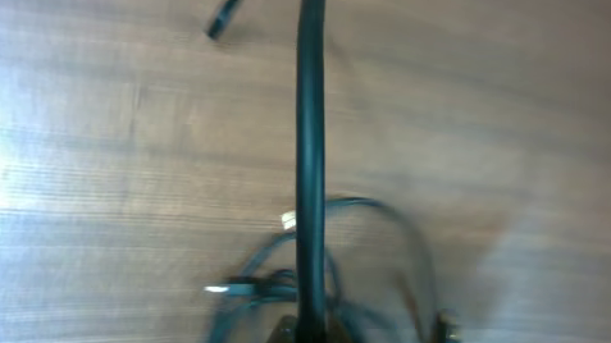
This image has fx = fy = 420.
Identify the one closer to the camera: the point at <146, 255> or the point at <504, 146>.
1) the point at <504, 146>
2) the point at <146, 255>
2) the point at <146, 255>
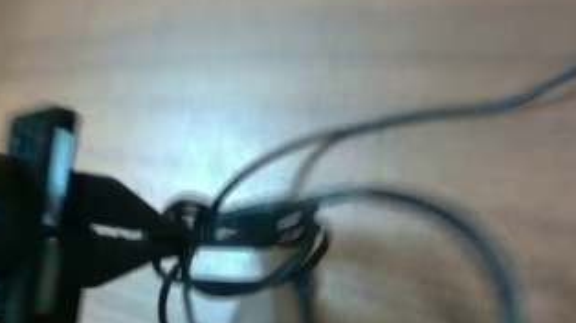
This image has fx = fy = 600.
Identify the one closer to the camera: the point at <103, 279> or the point at <375, 70>.
1) the point at <375, 70>
2) the point at <103, 279>
2) the point at <103, 279>
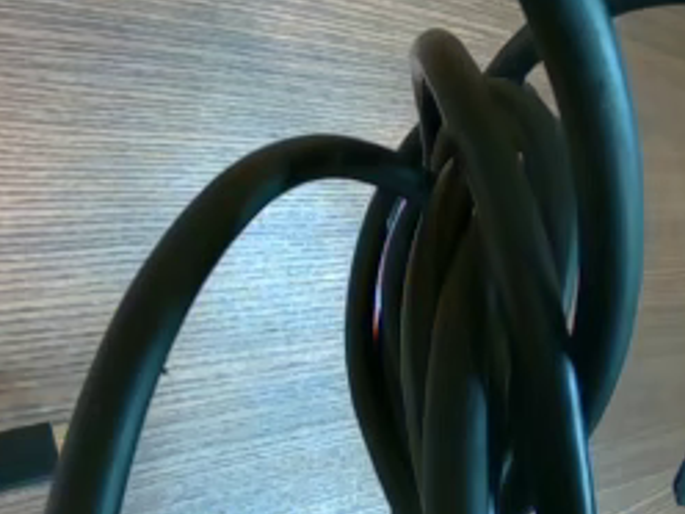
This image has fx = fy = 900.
Identify the one closer to the camera: the point at <349, 128> or the point at <26, 338>.
1) the point at <26, 338>
2) the point at <349, 128>
1) the point at <26, 338>
